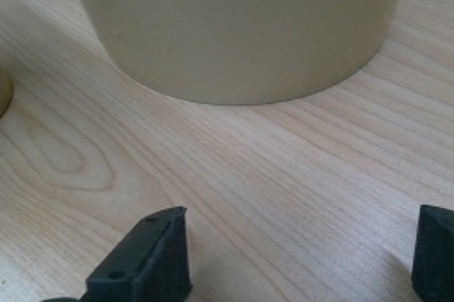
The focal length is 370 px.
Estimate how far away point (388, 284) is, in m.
0.105
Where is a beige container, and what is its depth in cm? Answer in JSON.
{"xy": [217, 52], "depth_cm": 12.0}
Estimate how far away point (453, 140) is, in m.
0.131
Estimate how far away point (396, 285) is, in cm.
10.5
